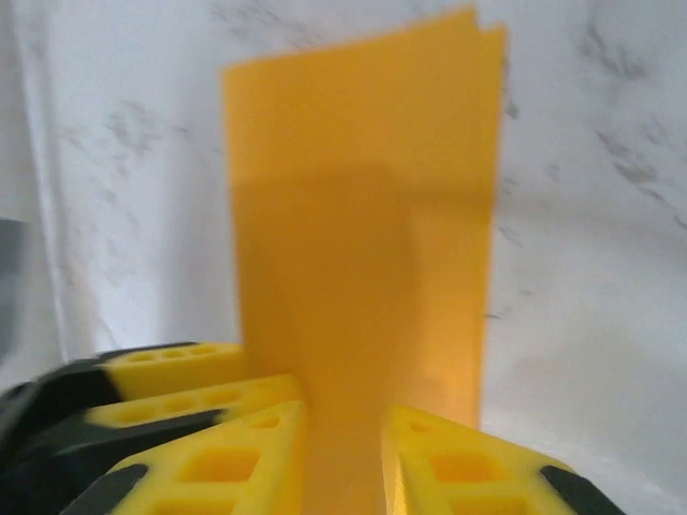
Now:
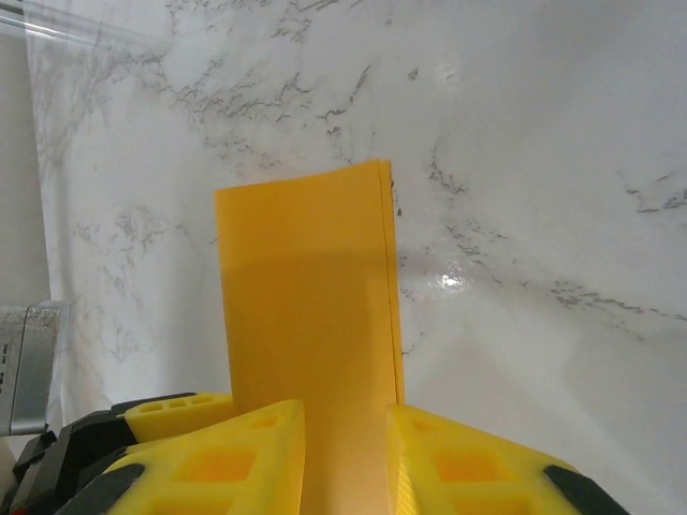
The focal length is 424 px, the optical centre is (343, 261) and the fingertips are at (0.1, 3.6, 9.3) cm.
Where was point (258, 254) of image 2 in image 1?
[282, 166]
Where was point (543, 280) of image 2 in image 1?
out of view
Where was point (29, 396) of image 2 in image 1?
out of view
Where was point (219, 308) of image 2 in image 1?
[228, 235]
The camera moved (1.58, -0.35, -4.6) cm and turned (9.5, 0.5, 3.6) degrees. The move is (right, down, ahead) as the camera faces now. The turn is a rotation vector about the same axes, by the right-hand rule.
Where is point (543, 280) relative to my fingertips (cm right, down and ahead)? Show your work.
Match in image 1: out of view, so can't triangulate
Depth by eye ≈ 11.2 cm
Right of the camera = (x − centre x) × depth / focal length = (543 − 343) × 11.2 / 424 = 5.3 cm
Down from the camera = (y − centre y) × depth / focal length = (280 − 261) × 11.2 / 424 = 0.5 cm
Offset = (right, down, depth) − fingertips = (5.3, 0.5, 11.2) − (0.1, 3.6, 9.3) = (5.2, -3.1, 1.9) cm
Is that point where the fingertips would close? no
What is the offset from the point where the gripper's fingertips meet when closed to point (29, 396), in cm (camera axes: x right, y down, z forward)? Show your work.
Match in image 1: out of view, so can't triangulate
Depth by eye ≈ 14.7 cm
Right of the camera ≈ -11.0 cm
Down from the camera ≈ 4.8 cm
Offset = (right, down, depth) − fingertips = (-11.0, 4.8, 14.7) − (0.1, 3.6, 9.3) = (-11.1, 1.2, 5.4) cm
Is that point where the fingertips would close? no
